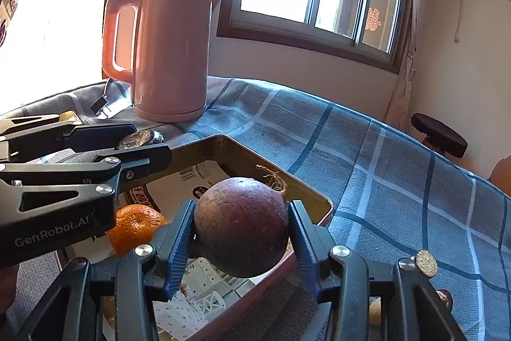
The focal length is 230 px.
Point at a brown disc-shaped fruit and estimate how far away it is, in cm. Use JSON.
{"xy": [240, 218], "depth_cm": 9.2}
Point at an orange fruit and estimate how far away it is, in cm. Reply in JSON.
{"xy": [137, 221], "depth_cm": 14.6}
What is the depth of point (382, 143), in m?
0.32
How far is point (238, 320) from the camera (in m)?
0.13
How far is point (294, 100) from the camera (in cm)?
39.9
